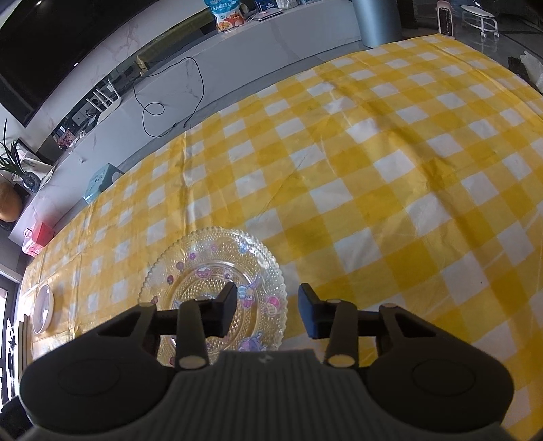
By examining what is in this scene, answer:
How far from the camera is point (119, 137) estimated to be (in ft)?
4.006

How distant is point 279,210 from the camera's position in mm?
223

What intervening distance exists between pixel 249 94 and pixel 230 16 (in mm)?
510

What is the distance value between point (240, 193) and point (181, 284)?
0.105 meters

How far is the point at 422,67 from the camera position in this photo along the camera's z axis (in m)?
0.251

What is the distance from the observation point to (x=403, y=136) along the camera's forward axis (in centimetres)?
20.8

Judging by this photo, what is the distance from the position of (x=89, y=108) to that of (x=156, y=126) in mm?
553

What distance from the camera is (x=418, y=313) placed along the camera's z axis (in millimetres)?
139

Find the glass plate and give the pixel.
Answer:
[210, 258]

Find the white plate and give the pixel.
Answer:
[43,312]

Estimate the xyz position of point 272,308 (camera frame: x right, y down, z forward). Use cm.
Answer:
(0.3, 5.6, 17.2)

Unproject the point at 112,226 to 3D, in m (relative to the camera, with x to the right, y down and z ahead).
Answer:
(-0.227, -0.002, 0.324)

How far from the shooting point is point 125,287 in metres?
0.253

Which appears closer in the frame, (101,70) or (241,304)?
(241,304)

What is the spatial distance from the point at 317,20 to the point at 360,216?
136.9 cm

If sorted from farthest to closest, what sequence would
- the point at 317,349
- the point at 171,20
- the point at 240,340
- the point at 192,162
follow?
1. the point at 171,20
2. the point at 192,162
3. the point at 240,340
4. the point at 317,349

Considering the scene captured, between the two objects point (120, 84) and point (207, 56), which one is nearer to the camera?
point (207, 56)

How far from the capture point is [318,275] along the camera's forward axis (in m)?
0.181

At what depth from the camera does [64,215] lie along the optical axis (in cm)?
145.4
